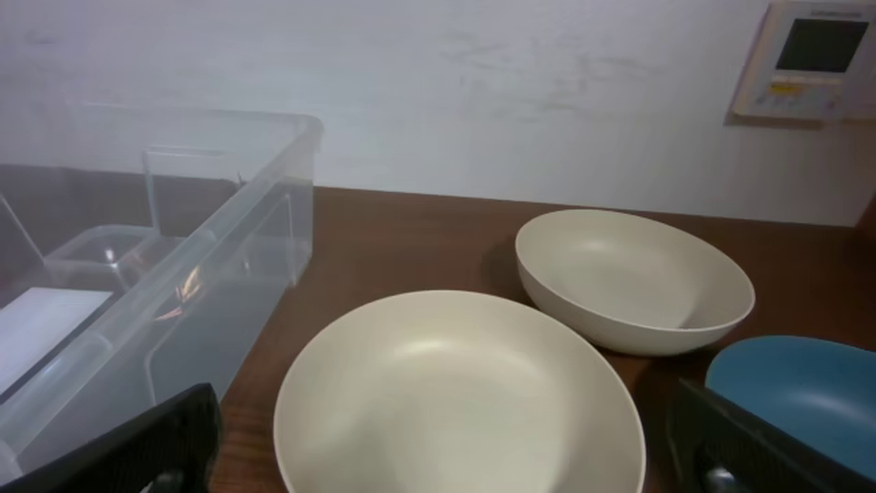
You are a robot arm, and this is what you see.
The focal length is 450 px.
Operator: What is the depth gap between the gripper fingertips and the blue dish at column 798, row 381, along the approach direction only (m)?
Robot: 0.175m
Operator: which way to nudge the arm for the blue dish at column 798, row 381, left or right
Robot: right
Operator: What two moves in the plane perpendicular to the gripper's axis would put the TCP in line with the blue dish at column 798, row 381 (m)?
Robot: right: 0.258m, down: 0.147m
